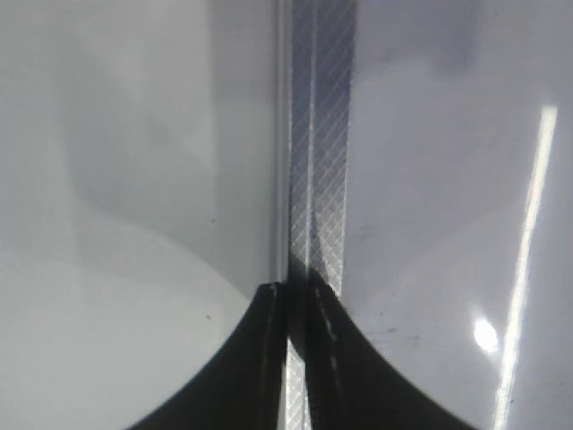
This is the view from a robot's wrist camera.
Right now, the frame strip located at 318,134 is 5.4 centimeters from the gripper tips.
